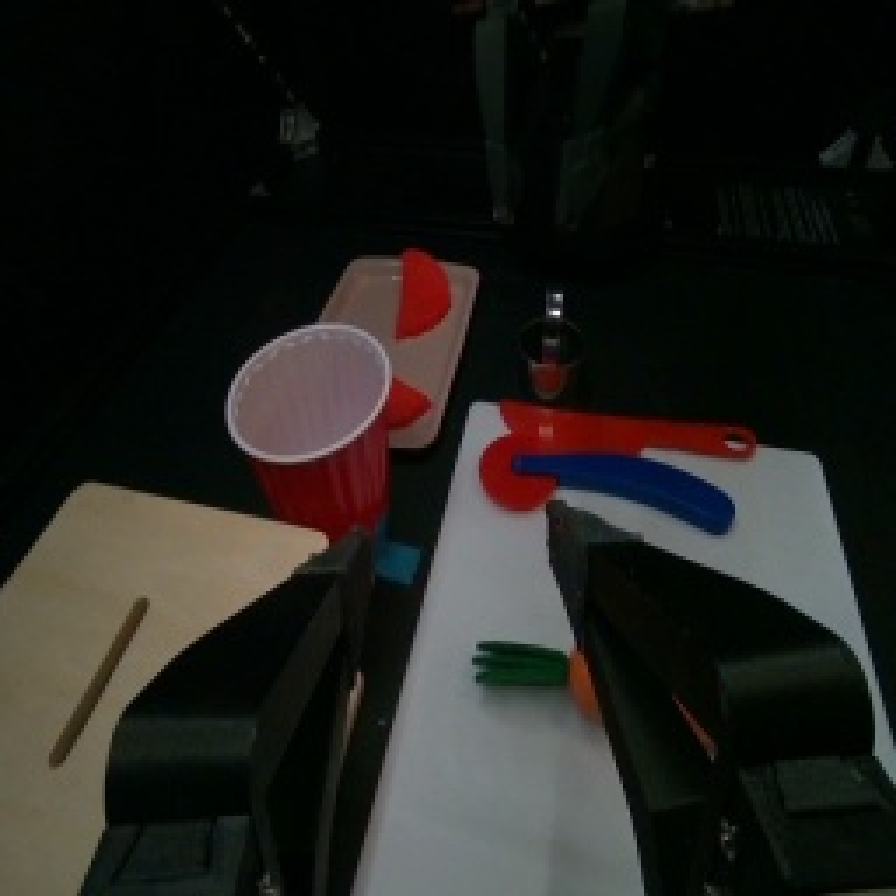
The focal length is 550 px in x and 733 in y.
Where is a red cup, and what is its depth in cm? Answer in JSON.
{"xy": [306, 407], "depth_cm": 36.6}
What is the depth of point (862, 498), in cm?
38.8
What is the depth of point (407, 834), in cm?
27.8
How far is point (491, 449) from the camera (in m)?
0.419
